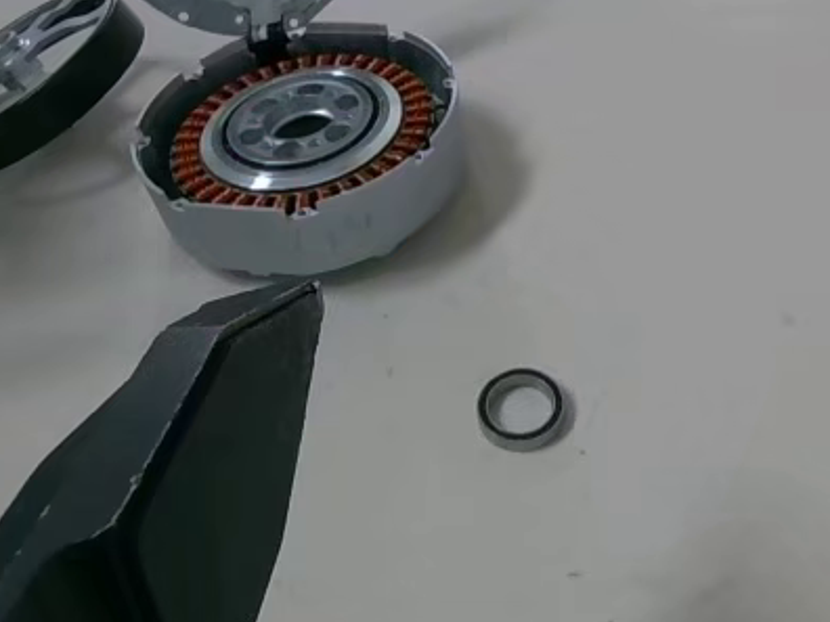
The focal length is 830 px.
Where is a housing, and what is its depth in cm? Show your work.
Pixel: (340, 227)
Edges: (146, 183), (461, 120)
Apparent size = sqrt((461 - 146)**2 + (183 - 120)**2) = 321 px
Real size ~ 9.1 cm
Distance from the camera = focal length * real size / apparent size = 830 * 9.1 / 321 = 23.5 cm
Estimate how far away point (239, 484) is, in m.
0.08
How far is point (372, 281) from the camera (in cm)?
22.8
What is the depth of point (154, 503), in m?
0.06
